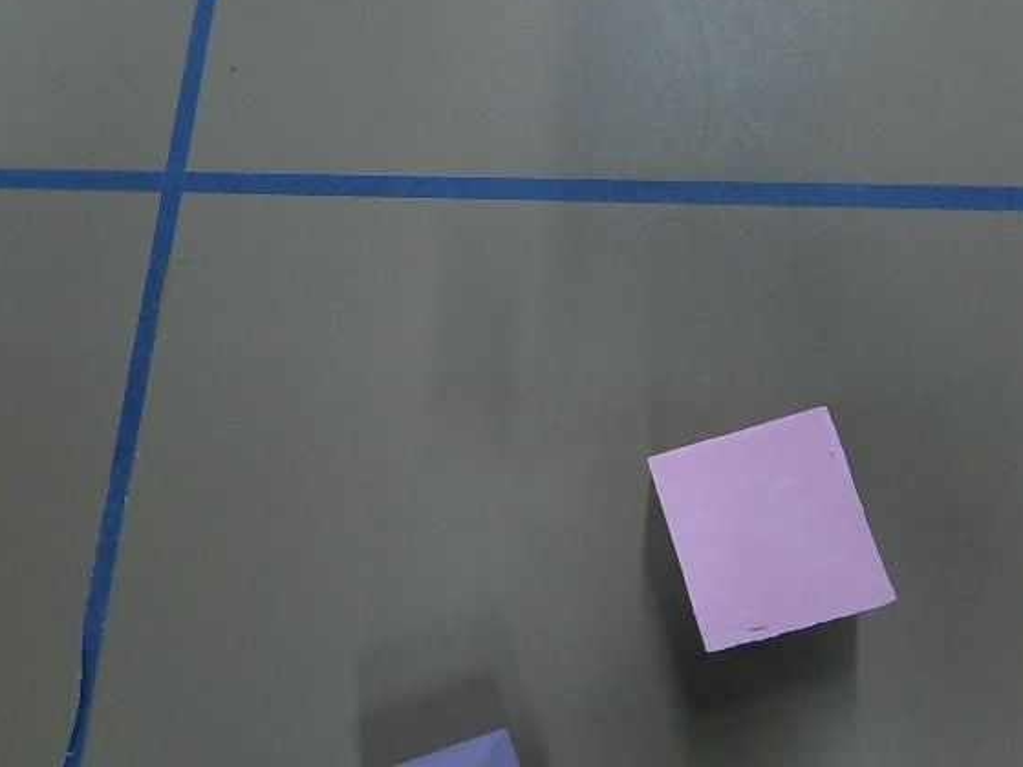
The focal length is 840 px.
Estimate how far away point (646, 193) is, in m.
0.355
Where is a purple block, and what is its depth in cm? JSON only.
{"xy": [762, 509], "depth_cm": 26.6}
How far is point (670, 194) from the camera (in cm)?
35.4
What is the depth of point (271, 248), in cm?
37.7
